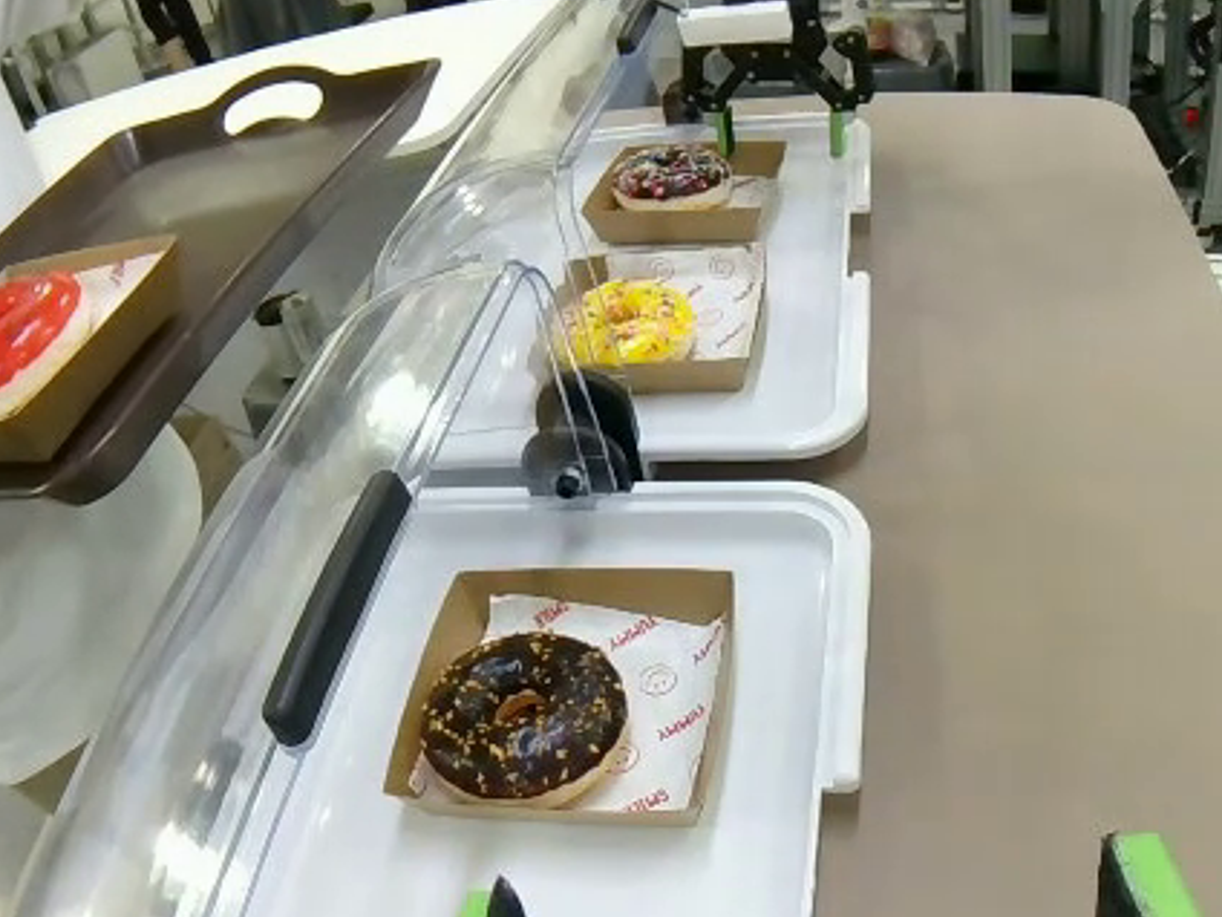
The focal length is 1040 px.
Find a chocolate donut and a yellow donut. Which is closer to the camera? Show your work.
Chocolate donut: at (525, 716), depth ~ 45.1 cm
Yellow donut: at (635, 321), depth ~ 65.0 cm
Depths: 45.1 < 65.0
Closer: chocolate donut
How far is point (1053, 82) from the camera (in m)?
2.751
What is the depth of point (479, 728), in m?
0.441
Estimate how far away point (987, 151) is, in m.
0.841
